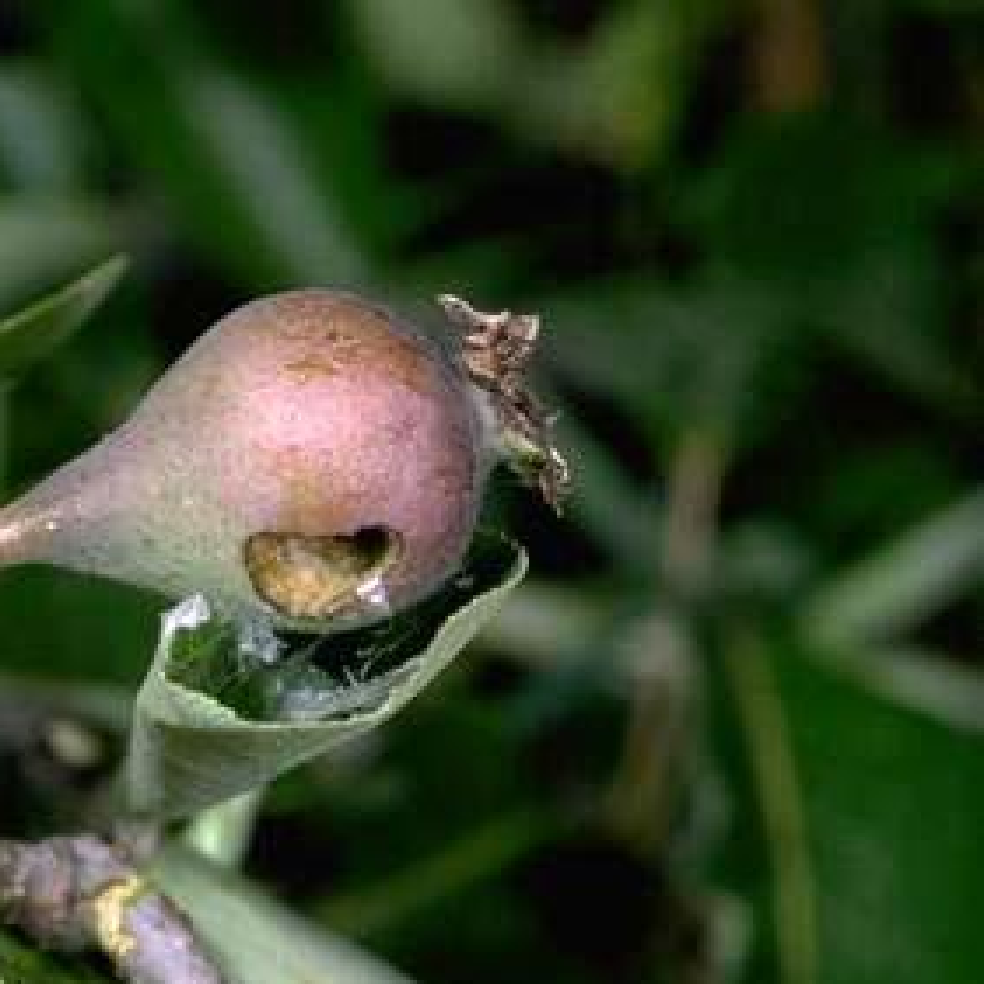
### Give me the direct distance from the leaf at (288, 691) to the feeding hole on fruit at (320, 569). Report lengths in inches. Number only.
0.8

